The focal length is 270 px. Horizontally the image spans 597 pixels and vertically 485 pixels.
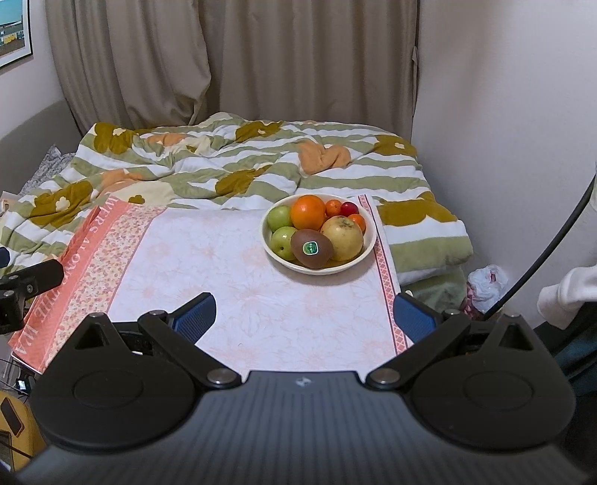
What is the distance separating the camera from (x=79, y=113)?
1227 mm

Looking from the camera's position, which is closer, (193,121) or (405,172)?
(405,172)

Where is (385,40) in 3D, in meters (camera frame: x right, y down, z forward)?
(0.439, -0.989, 1.167)

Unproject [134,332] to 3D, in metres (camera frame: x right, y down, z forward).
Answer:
(-0.057, 0.035, 0.078)

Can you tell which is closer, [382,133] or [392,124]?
[382,133]

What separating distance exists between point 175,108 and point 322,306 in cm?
145.0

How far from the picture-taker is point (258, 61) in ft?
4.226

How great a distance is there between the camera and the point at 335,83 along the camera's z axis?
136.3cm

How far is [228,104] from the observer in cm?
142.7

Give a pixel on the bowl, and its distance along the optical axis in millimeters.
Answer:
(269, 244), 453 millimeters

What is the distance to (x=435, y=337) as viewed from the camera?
0.072 m

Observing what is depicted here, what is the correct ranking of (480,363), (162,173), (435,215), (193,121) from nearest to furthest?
1. (480,363)
2. (435,215)
3. (162,173)
4. (193,121)

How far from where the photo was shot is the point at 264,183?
2.876 feet

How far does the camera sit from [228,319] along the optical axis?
1.228ft

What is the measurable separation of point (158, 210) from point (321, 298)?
43.7 cm

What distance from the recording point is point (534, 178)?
0.550 metres

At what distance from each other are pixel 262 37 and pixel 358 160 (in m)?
0.855

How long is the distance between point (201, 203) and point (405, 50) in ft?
4.029

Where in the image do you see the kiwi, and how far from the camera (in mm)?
(311, 243), 387 mm
